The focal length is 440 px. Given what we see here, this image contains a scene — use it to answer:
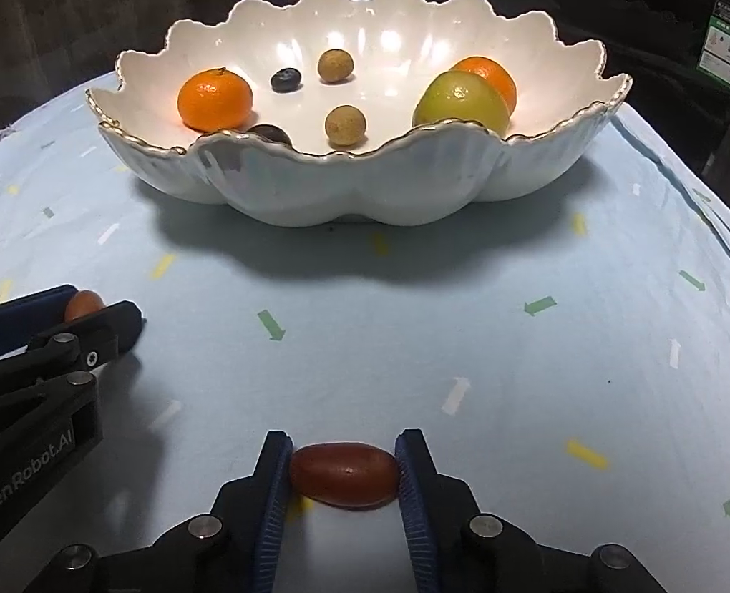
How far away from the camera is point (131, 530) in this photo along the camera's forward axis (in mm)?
105

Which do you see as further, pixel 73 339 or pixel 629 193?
pixel 629 193

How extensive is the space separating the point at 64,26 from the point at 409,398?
580 mm

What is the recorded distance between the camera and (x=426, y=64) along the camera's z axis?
294 millimetres

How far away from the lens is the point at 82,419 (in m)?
0.086

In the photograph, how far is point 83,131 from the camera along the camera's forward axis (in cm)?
28.5

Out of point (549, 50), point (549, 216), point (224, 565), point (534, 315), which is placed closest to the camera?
point (224, 565)

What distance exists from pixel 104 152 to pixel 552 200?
0.286 metres

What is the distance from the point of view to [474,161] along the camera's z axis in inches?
5.13

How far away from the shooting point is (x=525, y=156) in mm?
139

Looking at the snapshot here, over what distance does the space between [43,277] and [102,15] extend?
1.477 feet

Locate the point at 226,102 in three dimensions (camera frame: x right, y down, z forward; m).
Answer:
(-0.079, -0.114, 0.230)

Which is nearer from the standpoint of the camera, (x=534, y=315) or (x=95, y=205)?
(x=534, y=315)

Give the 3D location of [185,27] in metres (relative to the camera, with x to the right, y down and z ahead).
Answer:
(-0.125, -0.195, 0.254)

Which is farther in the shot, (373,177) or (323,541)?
(373,177)

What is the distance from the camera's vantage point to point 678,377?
138 millimetres

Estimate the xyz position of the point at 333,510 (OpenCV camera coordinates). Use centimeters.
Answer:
(-0.9, 6.0, 11.3)

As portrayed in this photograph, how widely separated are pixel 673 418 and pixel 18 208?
36.7 cm

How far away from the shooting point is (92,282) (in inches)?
6.88

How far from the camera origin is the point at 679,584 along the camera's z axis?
0.283 ft

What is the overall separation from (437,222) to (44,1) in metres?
0.538

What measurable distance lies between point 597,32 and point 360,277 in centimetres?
43.7

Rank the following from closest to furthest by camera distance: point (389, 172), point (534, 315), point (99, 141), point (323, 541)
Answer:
point (323, 541) < point (389, 172) < point (534, 315) < point (99, 141)
